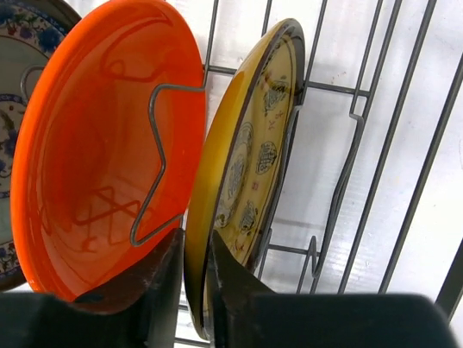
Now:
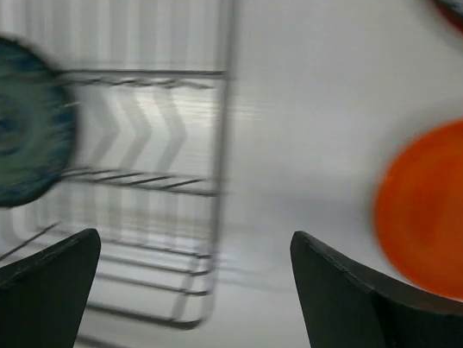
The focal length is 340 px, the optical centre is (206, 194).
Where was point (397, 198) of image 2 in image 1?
out of view
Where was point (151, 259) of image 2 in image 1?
hidden
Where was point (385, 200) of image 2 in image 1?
out of view
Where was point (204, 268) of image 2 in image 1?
hidden
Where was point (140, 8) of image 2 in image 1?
out of view
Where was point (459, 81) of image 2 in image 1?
out of view
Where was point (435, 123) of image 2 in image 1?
out of view
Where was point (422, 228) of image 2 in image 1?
out of view
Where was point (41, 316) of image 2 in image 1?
on the gripper
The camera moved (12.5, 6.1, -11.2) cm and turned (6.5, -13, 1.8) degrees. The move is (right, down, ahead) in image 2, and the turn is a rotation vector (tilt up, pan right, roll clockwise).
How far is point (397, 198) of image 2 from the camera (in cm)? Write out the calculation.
In image 1: out of view, so can't triangulate
Depth by eye ≈ 29.3 cm
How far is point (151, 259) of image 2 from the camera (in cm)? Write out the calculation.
In image 1: hidden, so can't triangulate
Depth by eye ≈ 37.2 cm
